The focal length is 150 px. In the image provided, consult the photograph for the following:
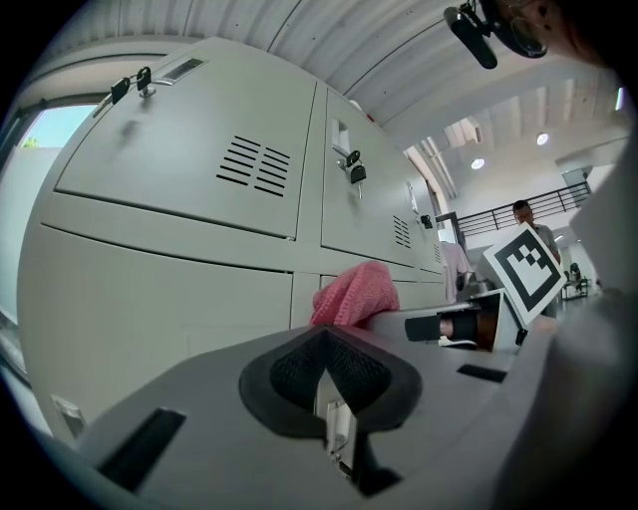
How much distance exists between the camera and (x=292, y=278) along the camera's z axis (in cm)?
13.7

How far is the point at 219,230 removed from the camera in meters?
0.106

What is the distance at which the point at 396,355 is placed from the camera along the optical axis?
0.213 ft

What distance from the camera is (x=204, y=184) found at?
102mm

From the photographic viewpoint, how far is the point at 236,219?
115 millimetres

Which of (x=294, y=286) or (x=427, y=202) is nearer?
(x=294, y=286)

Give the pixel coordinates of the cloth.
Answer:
[356,295]

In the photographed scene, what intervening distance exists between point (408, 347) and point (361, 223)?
0.173m

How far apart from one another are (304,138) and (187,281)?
0.214 meters

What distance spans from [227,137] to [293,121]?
0.107 m

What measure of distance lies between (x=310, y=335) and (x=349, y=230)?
140 mm

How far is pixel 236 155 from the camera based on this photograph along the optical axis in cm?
12.1

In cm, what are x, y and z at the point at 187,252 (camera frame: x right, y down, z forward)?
(-9.8, -0.1, 8.9)

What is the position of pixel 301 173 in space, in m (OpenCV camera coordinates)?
(-0.023, -0.094, 0.164)

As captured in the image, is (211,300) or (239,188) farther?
(239,188)

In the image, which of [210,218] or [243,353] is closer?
[243,353]

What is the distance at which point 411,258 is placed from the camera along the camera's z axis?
0.990 ft

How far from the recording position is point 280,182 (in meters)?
0.146
